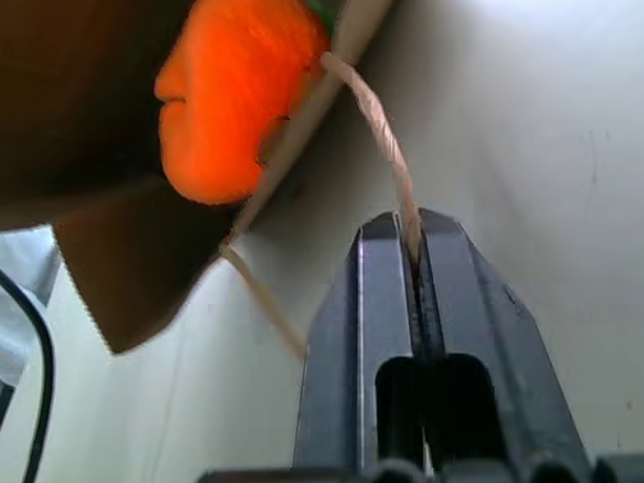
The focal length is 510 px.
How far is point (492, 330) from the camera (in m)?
0.063
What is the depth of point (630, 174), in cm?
12.7
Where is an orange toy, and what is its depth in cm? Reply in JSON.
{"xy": [238, 79], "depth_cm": 17.9}
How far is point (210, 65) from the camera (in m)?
0.179
